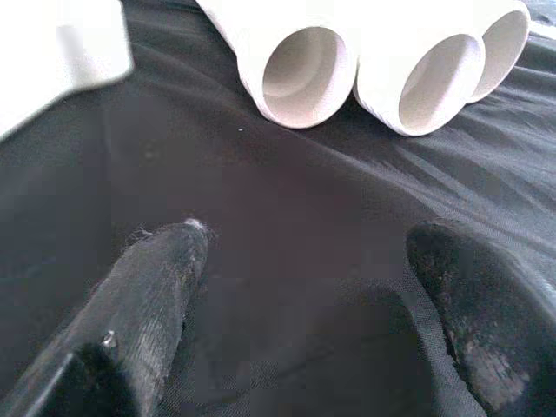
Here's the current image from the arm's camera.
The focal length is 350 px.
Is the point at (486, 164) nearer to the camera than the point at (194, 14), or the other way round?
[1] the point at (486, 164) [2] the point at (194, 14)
[1]
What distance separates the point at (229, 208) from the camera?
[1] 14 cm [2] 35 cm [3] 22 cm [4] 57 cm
[1]
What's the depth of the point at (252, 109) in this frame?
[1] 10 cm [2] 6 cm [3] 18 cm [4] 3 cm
[3]
